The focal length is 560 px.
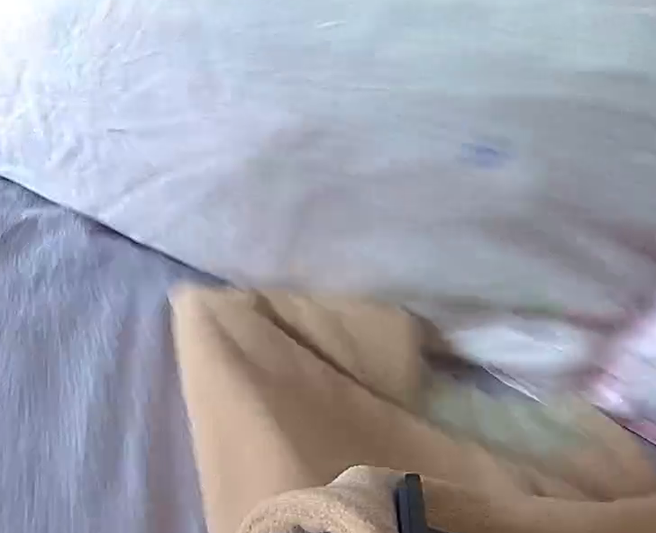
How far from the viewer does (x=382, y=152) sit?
0.245m

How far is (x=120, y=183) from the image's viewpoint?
0.245 m

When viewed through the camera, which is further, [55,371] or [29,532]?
[55,371]

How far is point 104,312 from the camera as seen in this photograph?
0.211 m

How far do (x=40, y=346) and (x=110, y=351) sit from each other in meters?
0.028

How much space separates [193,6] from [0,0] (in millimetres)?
91

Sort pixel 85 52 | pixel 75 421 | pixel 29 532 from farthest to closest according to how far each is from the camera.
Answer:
pixel 85 52 > pixel 75 421 > pixel 29 532

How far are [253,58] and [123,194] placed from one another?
86 millimetres

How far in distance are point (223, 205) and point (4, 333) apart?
0.114 meters

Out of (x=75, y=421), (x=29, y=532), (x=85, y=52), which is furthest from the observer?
(x=85, y=52)

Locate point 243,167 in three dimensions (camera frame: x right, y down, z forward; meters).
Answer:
(-0.038, -0.045, 0.244)

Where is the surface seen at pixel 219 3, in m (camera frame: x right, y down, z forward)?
(-0.045, -0.107, 0.203)

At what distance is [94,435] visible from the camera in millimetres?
175

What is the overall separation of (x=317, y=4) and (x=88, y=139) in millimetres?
116

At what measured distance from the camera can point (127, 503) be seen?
16.4 centimetres

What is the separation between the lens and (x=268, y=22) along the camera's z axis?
209 millimetres

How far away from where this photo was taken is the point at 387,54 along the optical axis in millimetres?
222

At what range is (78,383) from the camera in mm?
185

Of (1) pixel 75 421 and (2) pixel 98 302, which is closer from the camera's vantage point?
(1) pixel 75 421

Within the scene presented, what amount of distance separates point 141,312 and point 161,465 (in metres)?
0.067

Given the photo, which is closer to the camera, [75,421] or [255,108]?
[75,421]

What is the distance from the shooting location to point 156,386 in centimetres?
20.0

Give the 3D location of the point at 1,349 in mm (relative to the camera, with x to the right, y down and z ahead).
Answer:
(-119, 25, 174)
